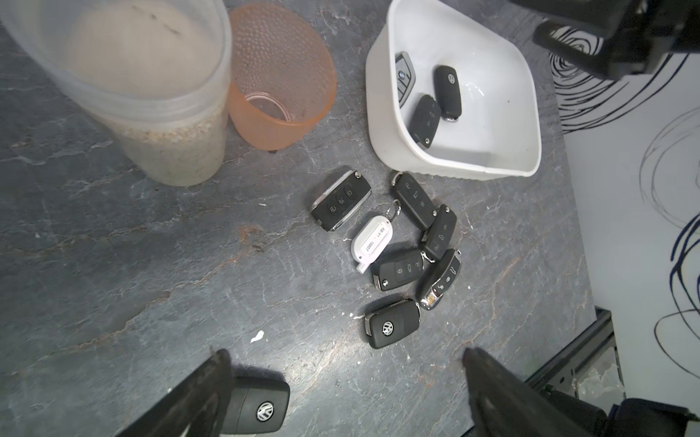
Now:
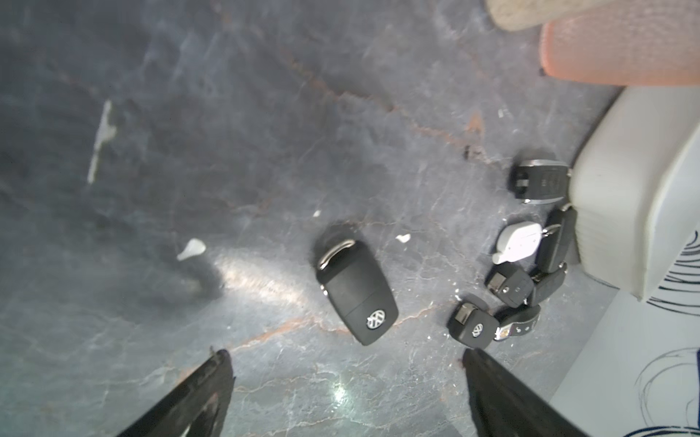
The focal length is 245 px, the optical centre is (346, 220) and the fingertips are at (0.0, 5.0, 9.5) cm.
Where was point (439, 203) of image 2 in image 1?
[267, 292]
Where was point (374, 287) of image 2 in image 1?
[244, 393]
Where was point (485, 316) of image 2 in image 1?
[386, 313]
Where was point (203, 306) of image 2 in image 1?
out of view
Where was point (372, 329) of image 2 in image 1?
[268, 419]
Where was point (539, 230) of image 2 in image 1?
[381, 218]
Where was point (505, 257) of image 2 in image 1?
[365, 263]
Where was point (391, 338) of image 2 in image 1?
[319, 394]
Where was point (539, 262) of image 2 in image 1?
[417, 226]
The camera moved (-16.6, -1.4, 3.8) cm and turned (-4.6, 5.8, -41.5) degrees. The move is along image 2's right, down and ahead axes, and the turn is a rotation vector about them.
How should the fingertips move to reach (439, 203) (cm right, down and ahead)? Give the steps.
Match in image 1: (267, 292)
Lens distortion: small
Corrected for the turn = (267, 292) rotated by (4.6, -5.8, 41.5) degrees = (219, 194)
Disparity in x = 219 - 439 = -220 px
Pixels from centre = 219 - 346 = -127 px
Depth = (focal length · move right - pixels from centre · move ahead) / disparity = (245 · (-16.6) - (-127) · 3.8) / (-220) = (-4067 - (-482.6)) / (-220) = -3584.4 / (-220) = 16.3 cm
Right of the camera = (x - centre x) · depth / focal length = (439 - 346) · 16.3 / 245 = 6.2 cm
Down from the camera = (y - centre y) · depth / focal length = (203 - 220) · 16.3 / 245 = -1.1 cm
Offset = (right, down, depth) - fingertips = (6.2, -1.1, 16.3) - (0.0, 5.0, 9.5) = (6.2, -6.1, 6.8) cm
Would closing now pinch that exact spot? no
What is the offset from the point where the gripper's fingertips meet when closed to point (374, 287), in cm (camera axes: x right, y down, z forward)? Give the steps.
Match in image 1: (244, 393)
Lens distortion: small
Corrected for the turn = (244, 393) rotated by (4.6, -5.8, 41.5) degrees = (133, 257)
Disparity in x = 133 - 374 = -241 px
Pixels from centre = 133 - 346 = -213 px
Depth = (focal length · move right - pixels from centre · move ahead) / disparity = (245 · (-16.6) - (-213) · 3.8) / (-241) = (-4067 - (-809.4)) / (-241) = -3257.6 / (-241) = 13.5 cm
Right of the camera ≈ 1.5 cm
Down from the camera ≈ 3.5 cm
Offset = (right, down, depth) - fingertips = (1.5, 3.5, 13.5) - (0.0, 5.0, 9.5) = (1.5, -1.5, 4.0) cm
Would closing now pinch that exact spot? no
